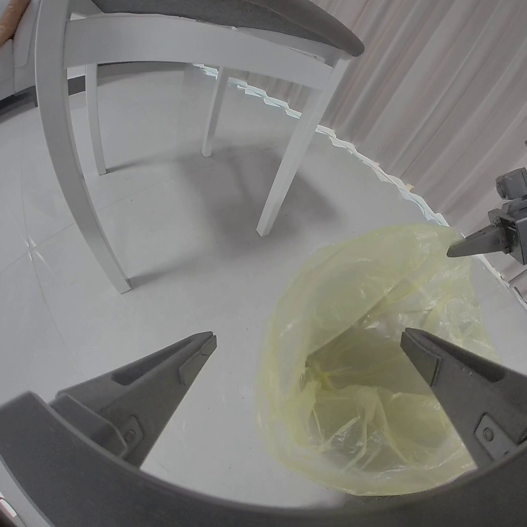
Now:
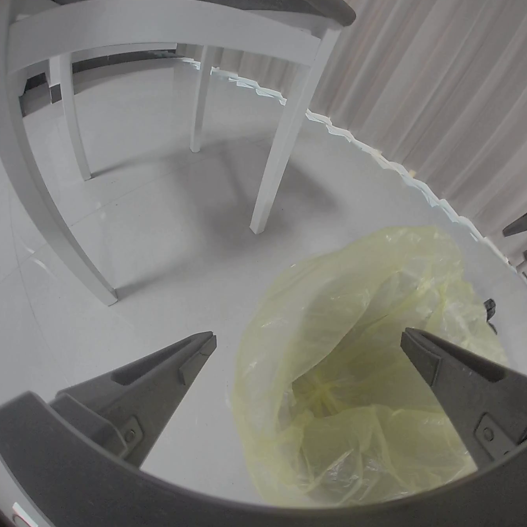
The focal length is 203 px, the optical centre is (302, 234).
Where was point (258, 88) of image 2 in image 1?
[266, 97]
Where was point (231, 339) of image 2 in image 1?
[235, 334]
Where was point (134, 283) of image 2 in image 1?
[146, 275]
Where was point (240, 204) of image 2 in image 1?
[248, 207]
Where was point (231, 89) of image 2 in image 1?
[239, 96]
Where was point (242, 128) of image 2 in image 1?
[250, 136]
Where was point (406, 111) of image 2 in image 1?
[406, 127]
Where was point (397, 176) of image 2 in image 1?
[394, 189]
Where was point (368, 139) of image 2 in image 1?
[369, 152]
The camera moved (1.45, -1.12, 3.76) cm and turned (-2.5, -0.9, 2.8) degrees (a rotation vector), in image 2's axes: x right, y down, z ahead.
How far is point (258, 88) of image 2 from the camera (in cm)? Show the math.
In image 1: (266, 97)
Lens distortion: too large to triangulate
Depth by eye ≈ 129.1 cm
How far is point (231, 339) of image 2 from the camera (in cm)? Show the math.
In image 1: (235, 334)
Lens distortion: too large to triangulate
Depth by eye ≈ 31.0 cm
